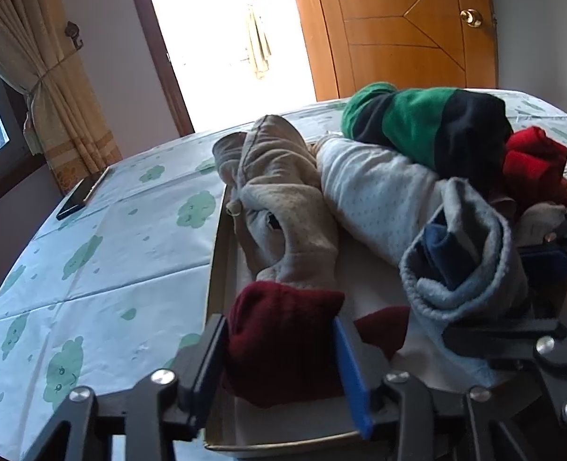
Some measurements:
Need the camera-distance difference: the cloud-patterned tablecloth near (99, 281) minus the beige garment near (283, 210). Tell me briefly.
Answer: My estimate is 5.9 cm.
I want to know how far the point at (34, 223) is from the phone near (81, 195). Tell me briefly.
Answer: Somewhere around 49.9 cm.
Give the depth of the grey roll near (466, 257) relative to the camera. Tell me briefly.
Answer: It's roughly 7.8 cm from the lens.
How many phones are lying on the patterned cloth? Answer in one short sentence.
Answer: There is one phone on the cloth.
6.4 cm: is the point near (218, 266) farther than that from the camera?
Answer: Yep.
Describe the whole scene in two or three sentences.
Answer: An open box of rolled and folded clothes in beige, maroon, grey, red and green-and-black sits on a surface covered with a pale, green-patterned cloth. Dark gripper parts reach in from the bottom and right edges of the photo. Behind the surface are a brown wooden door, a bright opening and a tied-back tan curtain.
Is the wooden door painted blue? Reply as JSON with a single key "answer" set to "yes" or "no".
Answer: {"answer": "no"}
